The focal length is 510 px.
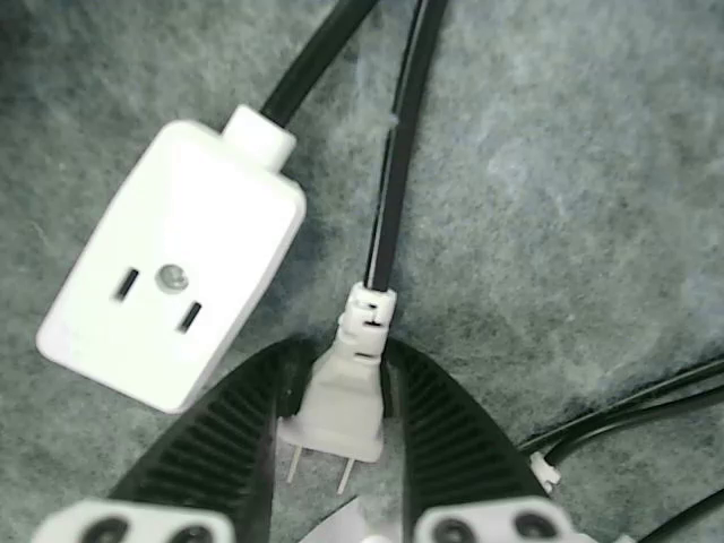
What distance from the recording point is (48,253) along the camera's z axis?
10.6 cm

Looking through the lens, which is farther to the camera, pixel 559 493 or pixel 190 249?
pixel 559 493

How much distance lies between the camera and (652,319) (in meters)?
0.116

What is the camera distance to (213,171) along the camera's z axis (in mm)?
85

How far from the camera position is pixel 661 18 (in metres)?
0.096

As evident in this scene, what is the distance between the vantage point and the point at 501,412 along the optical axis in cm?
12.2

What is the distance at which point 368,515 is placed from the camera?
12.9cm

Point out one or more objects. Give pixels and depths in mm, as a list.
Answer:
- plug (341, 401): 109 mm

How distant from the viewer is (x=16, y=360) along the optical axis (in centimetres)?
11.4

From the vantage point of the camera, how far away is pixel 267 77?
0.097 meters

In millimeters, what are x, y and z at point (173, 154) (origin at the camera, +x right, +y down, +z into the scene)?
(-33, -19, 84)

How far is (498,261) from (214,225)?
0.059 metres

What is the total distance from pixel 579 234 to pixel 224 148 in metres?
0.074

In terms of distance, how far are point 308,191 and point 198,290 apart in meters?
0.030

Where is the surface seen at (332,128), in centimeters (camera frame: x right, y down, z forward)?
(-0.8, -2.8, 10.0)

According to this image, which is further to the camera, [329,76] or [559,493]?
[559,493]

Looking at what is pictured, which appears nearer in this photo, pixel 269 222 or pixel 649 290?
pixel 269 222

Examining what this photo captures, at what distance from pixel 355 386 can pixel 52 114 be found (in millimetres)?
80
